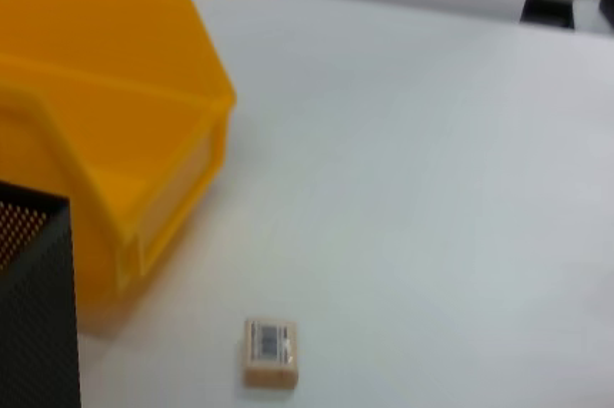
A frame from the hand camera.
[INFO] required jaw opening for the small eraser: 22 mm
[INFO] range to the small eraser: 367 mm
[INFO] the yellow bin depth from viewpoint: 473 mm
